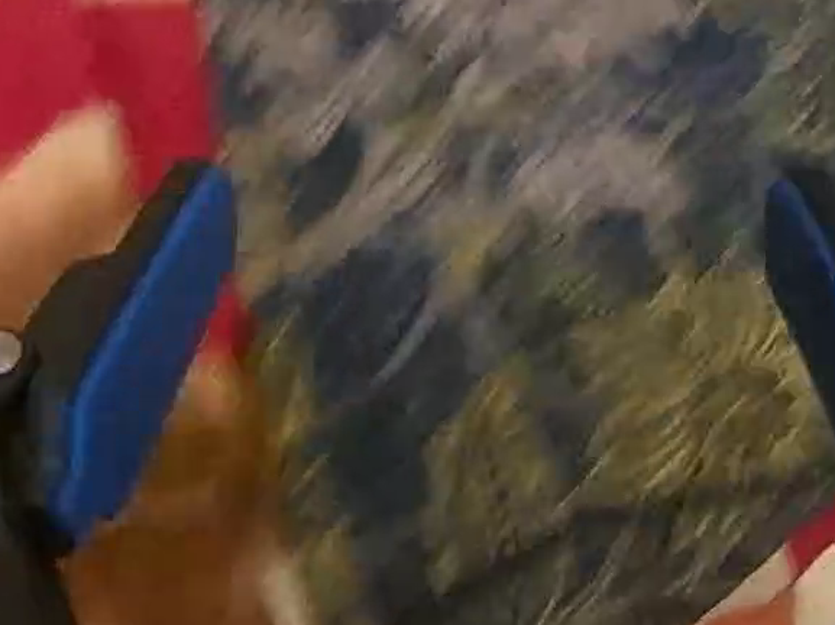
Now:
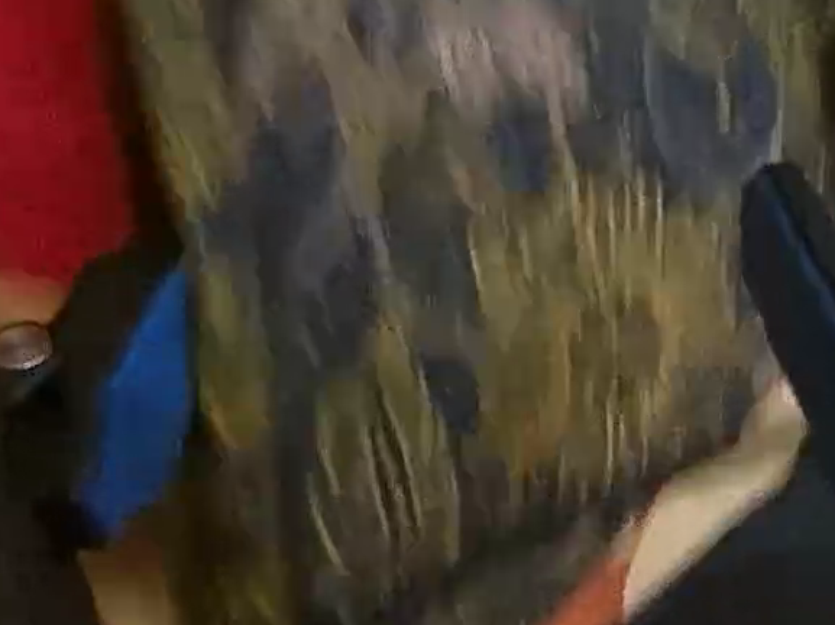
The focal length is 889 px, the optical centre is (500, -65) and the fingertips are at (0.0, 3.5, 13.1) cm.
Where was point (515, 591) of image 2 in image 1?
[636, 603]
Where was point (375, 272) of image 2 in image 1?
[475, 350]
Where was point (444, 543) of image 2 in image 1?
[555, 559]
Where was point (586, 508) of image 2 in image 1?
[708, 537]
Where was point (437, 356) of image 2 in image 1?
[540, 412]
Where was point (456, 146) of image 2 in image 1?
[548, 253]
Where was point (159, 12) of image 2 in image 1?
[271, 194]
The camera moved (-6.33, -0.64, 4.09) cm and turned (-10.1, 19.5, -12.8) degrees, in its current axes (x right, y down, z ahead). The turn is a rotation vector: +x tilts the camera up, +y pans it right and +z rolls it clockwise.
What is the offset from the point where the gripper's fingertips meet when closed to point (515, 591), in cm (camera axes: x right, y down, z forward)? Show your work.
Same point in image 1: (636, 603)
Lens distortion: significant, but it mostly cancels in the depth
Corrected for the turn = (636, 603) rotated by (10.1, -19.5, 12.8) degrees = (209, 381)
Shift in x = 209 - 515 = -306 px
Pixels from centre = 209 - 500 = -291 px
Depth = (focal length * move right - pixels from centre * move ahead) / shift = (889 * (-6.33) - (-291) * 4.09) / (-306) = (-5627.37 - (-1190.19)) / (-306) = -4437.18 / (-306) = 14.5 cm
Right of the camera ≈ 0.3 cm
Down from the camera ≈ 13.4 cm
From the fingertips = (right, down, depth) - fingertips = (0.3, 13.4, 14.5) - (0.0, 3.5, 13.1) = (0.3, 9.9, 1.4) cm
Is that point where the fingertips would close? no
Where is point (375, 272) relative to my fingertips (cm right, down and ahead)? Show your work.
Same point in image 1: (475, 350)
Lens distortion: significant, but it mostly cancels in the depth
Corrected for the turn = (475, 350) rotated by (10.1, -19.5, 12.8) degrees = (91, 148)
Shift in x = 91 - 375 = -284 px
Pixels from centre = 91 - 500 = -409 px
Depth = (focal length * move right - pixels from centre * move ahead) / shift = (889 * (-6.33) - (-409) * 4.09) / (-284) = (-5627.37 - (-1672.81)) / (-284) = -3954.56 / (-284) = 13.9 cm
Right of the camera ≈ -2.1 cm
Down from the camera ≈ 5.6 cm
From the fingertips = (right, down, depth) - fingertips = (-2.1, 5.6, 13.9) - (0.0, 3.5, 13.1) = (-2.1, 2.1, 0.8) cm
Is that point where the fingertips would close? no
